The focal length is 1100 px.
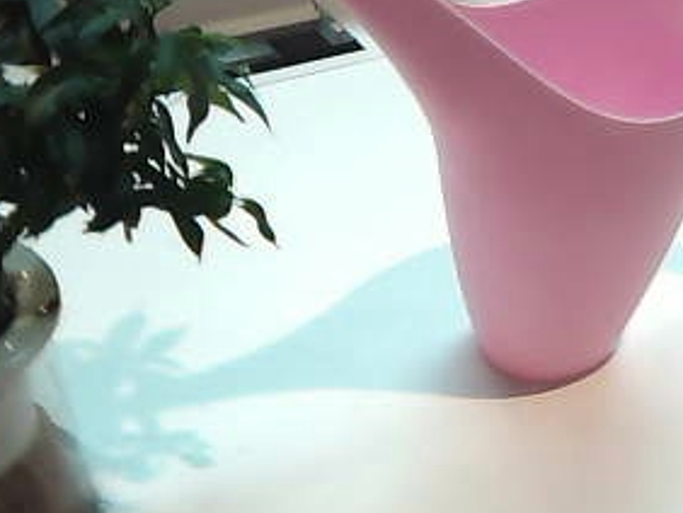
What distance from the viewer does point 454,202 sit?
52.5 cm

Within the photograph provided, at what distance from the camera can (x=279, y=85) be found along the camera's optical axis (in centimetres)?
85.6

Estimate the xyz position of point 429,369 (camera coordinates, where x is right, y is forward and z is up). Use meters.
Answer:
(0.050, 0.619, -0.064)

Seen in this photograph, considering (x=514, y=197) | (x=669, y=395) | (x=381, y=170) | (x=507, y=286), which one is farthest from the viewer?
(x=381, y=170)

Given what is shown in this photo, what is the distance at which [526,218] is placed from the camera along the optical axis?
0.50 metres

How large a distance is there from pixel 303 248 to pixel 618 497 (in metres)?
0.26

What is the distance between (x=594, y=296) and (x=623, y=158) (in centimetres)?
10.2

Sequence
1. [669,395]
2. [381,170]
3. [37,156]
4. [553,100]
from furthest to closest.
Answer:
[381,170] > [669,395] > [553,100] > [37,156]

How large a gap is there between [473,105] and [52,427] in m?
0.23

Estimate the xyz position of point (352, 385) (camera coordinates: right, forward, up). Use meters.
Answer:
(0.006, 0.609, -0.072)

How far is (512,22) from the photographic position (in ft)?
1.77

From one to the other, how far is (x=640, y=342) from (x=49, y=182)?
0.39m

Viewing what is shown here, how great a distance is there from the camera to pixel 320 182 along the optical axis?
76.0 cm

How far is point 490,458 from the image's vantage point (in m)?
0.57

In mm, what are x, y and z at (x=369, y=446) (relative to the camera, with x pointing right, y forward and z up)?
(14, 575, -100)

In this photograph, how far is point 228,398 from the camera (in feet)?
1.98

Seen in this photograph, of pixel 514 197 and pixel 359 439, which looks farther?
pixel 359 439

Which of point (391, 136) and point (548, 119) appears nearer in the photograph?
point (548, 119)

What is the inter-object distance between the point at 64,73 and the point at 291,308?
12.25 inches

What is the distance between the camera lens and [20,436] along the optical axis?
1.551 ft

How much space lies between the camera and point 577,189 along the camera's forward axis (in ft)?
1.56

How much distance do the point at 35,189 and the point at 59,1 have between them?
61 mm

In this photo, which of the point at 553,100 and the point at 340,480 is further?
the point at 340,480
